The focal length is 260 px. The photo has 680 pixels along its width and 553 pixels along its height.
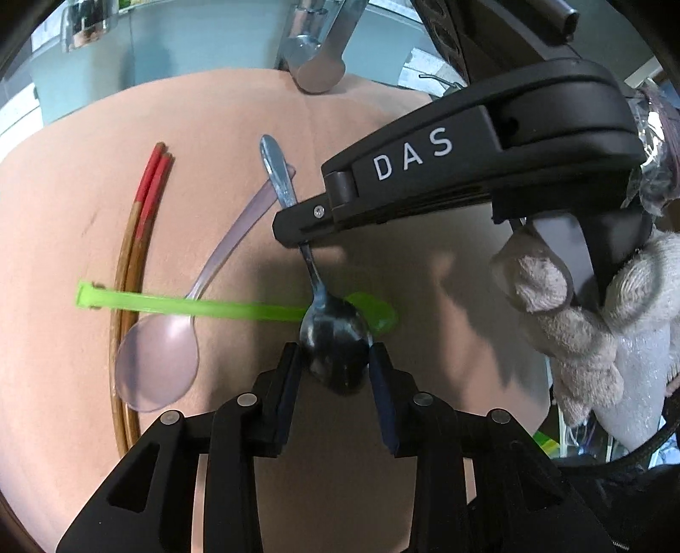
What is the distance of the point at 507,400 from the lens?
17.6 cm

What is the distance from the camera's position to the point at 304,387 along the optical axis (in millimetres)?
129

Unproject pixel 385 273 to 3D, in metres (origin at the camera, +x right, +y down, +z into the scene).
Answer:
(0.032, -0.006, 0.163)

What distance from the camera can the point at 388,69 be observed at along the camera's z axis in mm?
262

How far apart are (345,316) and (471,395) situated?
12.6cm

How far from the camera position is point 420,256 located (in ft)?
0.576

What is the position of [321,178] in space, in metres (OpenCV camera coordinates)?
(-0.009, -0.070, 0.165)

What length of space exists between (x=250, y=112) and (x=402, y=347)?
0.200 metres

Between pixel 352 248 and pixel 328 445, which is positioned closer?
pixel 328 445

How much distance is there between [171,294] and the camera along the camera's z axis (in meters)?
0.117

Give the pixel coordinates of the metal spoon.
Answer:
(334,345)

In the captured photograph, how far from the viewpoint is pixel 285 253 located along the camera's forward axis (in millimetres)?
144

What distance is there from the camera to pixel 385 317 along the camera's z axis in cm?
15.1

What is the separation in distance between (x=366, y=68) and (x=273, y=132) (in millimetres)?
215

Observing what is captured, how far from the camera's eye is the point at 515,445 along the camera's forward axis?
0.168 feet

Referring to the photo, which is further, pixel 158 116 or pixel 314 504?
pixel 158 116

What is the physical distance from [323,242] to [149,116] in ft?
0.571
